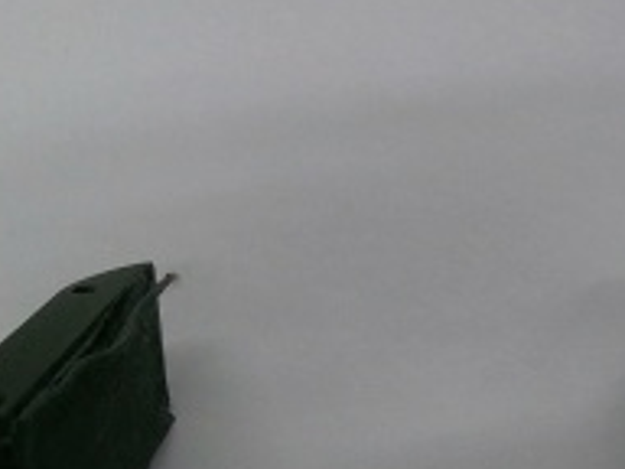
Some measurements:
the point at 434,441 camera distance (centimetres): 9.7
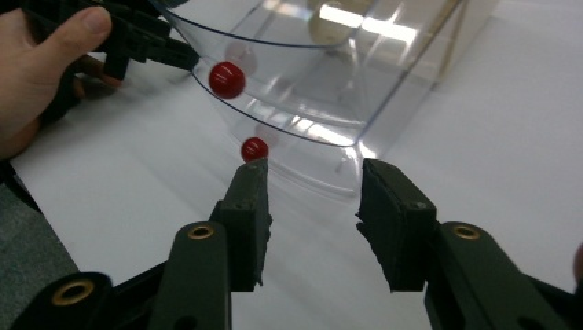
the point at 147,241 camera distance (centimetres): 19.0
